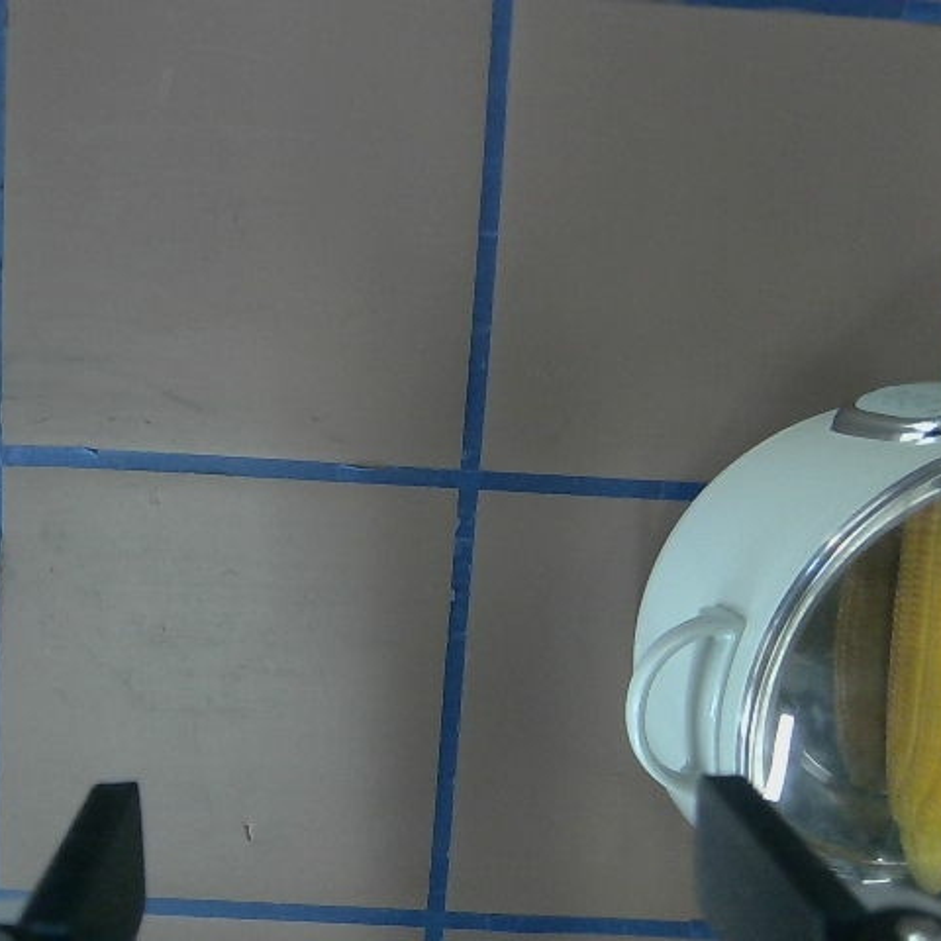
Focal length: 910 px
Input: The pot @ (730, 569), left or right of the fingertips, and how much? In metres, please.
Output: Something like 0.145 m to the right.
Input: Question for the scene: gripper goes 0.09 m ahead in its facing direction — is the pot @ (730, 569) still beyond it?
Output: yes
